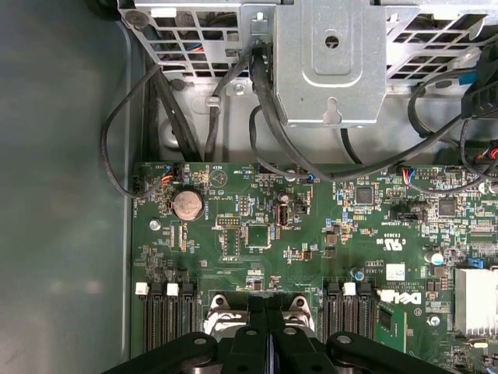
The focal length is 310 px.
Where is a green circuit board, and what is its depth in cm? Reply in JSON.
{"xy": [268, 234], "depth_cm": 21.6}
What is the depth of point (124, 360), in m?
0.209
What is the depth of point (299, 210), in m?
0.215
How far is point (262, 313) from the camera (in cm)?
13.2
